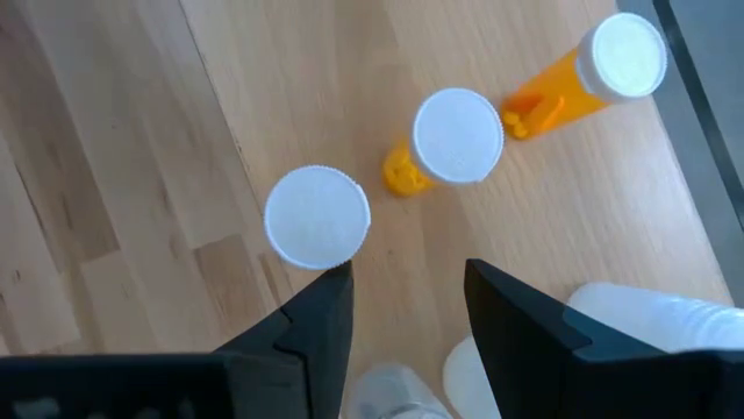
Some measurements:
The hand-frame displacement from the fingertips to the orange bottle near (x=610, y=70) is 6 centimetres right, 6 centimetres up and 2 centimetres forward.
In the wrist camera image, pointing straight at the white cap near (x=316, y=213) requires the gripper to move up.
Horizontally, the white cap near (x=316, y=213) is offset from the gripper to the left.
